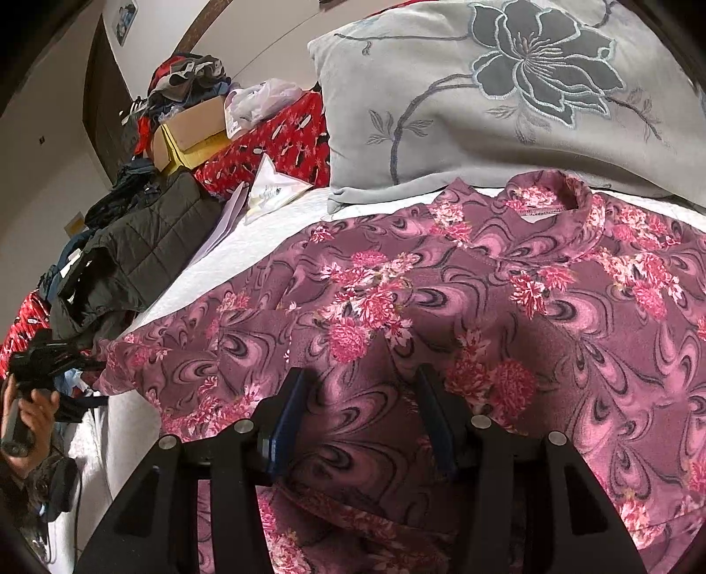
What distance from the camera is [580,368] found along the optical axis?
82 mm

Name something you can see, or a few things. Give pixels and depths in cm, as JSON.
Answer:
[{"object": "bed", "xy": [265, 230], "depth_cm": 36.7}, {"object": "pillow", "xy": [486, 102], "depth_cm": 18.2}]

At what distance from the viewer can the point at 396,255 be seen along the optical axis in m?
0.174

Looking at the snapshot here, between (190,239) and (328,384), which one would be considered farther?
(190,239)

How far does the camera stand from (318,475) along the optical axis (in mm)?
89

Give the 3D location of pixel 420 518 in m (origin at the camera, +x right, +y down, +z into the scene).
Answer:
(0.022, 0.073, 0.068)

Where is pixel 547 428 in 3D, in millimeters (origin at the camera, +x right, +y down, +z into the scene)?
(71, 47, 74)

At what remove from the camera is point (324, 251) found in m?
0.197

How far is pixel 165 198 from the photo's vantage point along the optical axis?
16.15 inches

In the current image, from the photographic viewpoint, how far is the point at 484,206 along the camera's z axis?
6.84 inches

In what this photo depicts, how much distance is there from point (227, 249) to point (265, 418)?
14.04 inches

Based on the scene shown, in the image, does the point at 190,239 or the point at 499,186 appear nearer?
the point at 499,186

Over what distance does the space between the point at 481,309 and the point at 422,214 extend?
0.103 m

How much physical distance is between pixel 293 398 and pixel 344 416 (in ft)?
0.082

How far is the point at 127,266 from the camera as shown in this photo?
1.106 feet

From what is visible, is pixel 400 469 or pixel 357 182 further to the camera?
pixel 357 182

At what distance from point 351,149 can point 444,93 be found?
12.2 cm

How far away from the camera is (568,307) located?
3.96 inches
